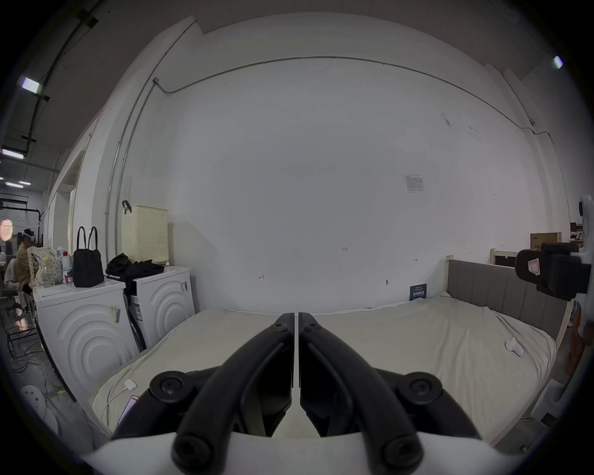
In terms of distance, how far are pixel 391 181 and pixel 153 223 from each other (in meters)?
1.958

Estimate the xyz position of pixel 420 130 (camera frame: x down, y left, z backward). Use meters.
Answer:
(-1.059, -1.214, -1.240)

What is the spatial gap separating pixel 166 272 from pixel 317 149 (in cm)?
147.1

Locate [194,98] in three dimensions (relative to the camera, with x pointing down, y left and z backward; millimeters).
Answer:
(-1680, 1238, -1423)

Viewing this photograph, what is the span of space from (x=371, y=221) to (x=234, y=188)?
3.683 feet

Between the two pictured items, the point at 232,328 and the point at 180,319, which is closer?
the point at 232,328

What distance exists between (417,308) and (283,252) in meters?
1.087

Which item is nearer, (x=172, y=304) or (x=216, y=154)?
(x=172, y=304)

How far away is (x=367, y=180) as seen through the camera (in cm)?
127.8

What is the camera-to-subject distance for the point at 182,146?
1413 mm

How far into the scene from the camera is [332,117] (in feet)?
4.282

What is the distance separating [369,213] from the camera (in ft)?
4.179

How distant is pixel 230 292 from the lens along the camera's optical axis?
1.341 m

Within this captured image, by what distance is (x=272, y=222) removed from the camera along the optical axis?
132.5 centimetres

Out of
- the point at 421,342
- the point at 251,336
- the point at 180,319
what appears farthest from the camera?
the point at 180,319

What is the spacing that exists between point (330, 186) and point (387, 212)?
501 millimetres

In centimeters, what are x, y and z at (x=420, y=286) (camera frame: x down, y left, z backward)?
(41.4, -104.4, -122.0)

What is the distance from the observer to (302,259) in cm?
130.2

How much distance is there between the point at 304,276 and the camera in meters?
1.297

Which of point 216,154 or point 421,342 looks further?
point 216,154

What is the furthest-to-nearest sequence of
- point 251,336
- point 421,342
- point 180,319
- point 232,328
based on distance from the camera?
point 180,319
point 232,328
point 251,336
point 421,342

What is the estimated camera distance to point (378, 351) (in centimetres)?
63.7

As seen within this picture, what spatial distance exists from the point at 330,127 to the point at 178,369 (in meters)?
1.881
